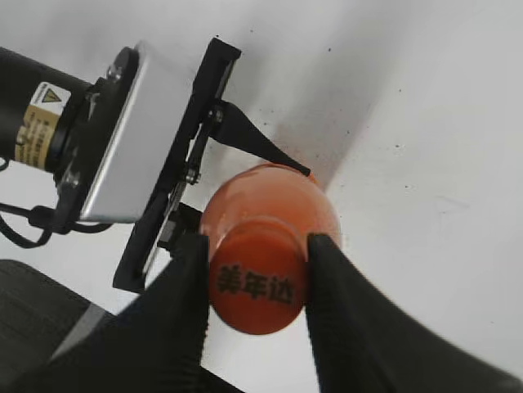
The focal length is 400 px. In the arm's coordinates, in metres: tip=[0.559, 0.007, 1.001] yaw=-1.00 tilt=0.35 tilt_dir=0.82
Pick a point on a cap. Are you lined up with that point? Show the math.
Cap: at (259, 283)
Where the gripper would land: (259, 265)
Error right in the image ≈ 0.000 m
Error up in the image ≈ -0.002 m
Image right, in the arm's axes = (cos(yaw), sin(yaw)) = (cos(-1.00), sin(-1.00)) = (0.540, -0.841)
Image up, in the arm's axes = (-sin(yaw), cos(yaw)) = (0.841, 0.540)
Move = error right × image right + error up × image up = 0.000 × (0.540, -0.841) + (-0.002) × (0.841, 0.540) = (-0.002, -0.001) m
Goal = tip + move = (0.559, 0.007) + (-0.002, -0.001) = (0.557, 0.006) m
Distance to move = √((-0.002)² + (-0.001)²) = 0.002 m
Lined up (within 0.02 m)? 0.002 < 0.02, so yes
